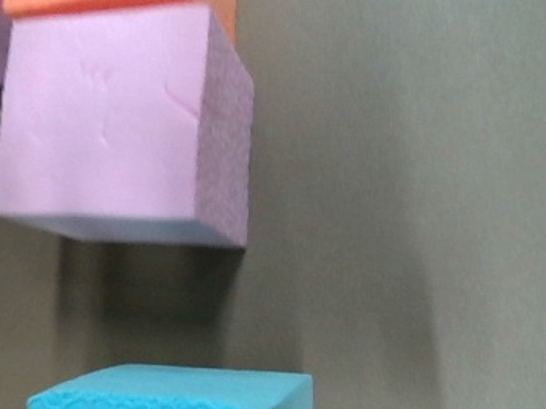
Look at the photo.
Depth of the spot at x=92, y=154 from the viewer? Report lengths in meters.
0.16
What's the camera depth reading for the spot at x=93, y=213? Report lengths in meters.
0.16
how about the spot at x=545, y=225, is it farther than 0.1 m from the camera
Yes
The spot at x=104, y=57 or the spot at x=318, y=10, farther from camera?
spot at x=318, y=10
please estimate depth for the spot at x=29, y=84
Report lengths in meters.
0.17
